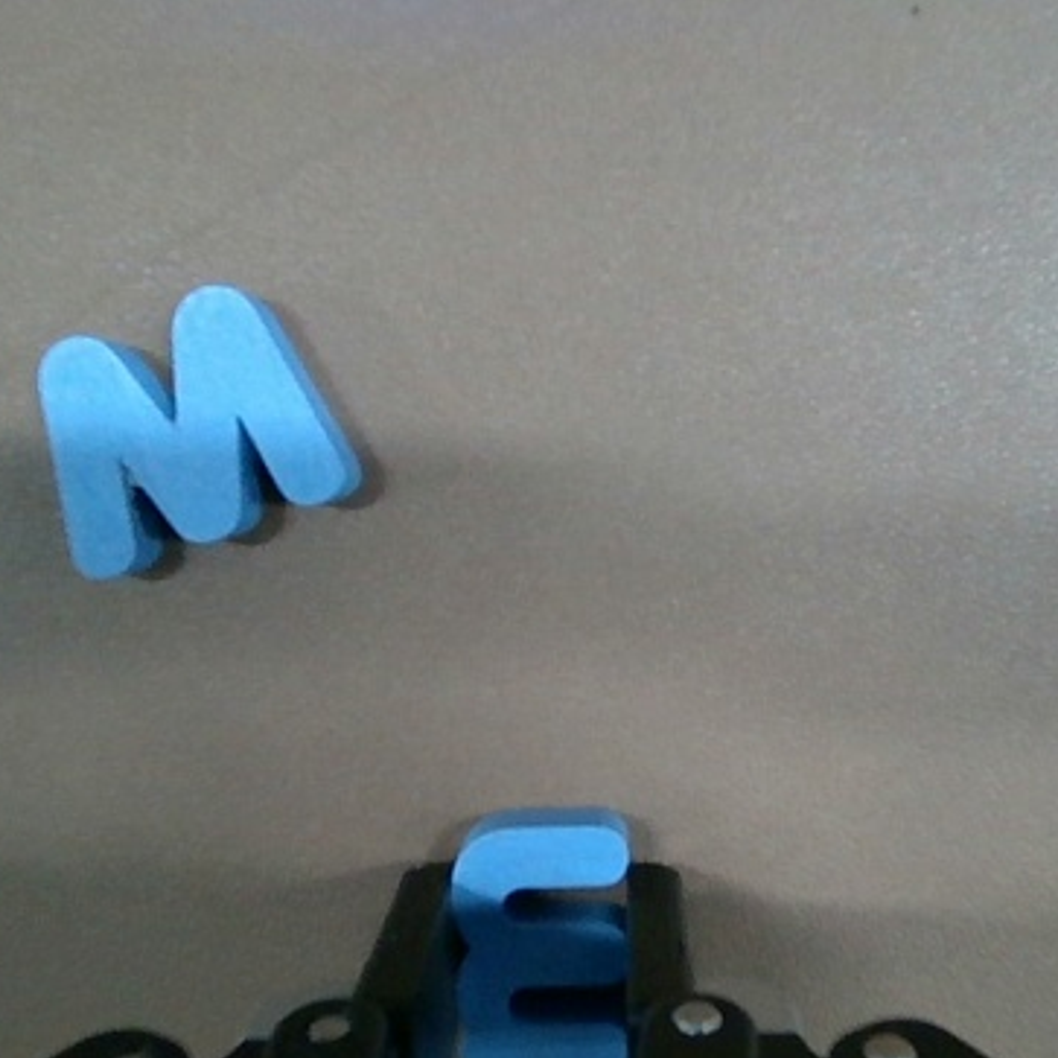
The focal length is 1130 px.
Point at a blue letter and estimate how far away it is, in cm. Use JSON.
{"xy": [126, 438], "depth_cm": 14.8}
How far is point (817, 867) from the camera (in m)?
0.156
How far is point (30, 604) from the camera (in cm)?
15.8
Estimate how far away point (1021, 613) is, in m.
0.153
